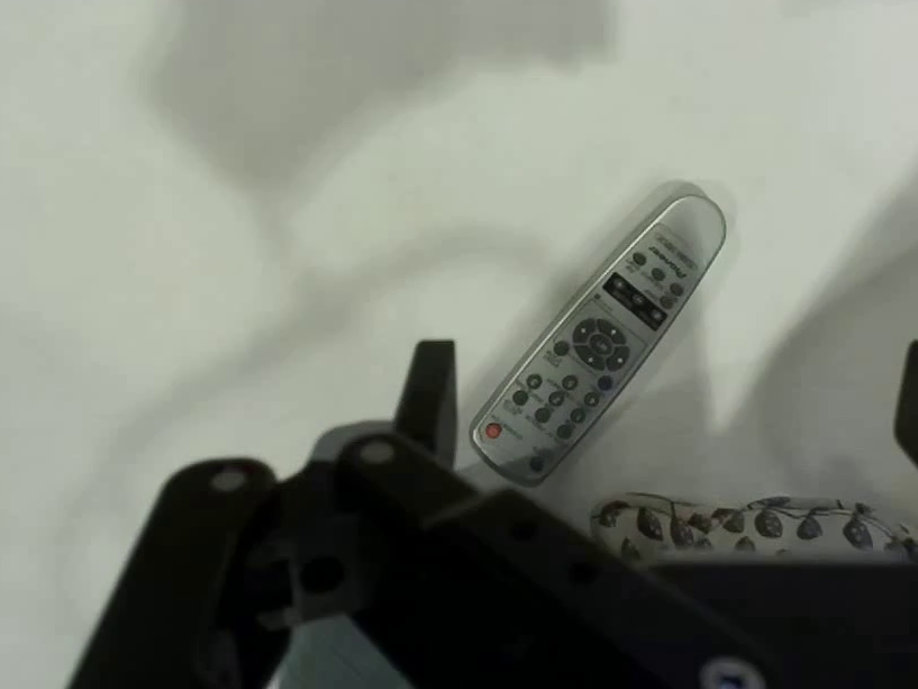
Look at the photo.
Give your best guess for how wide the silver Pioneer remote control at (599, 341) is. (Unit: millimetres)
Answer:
Roughly 47 mm.
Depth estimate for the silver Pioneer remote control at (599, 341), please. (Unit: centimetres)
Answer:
That's 39.5 cm.
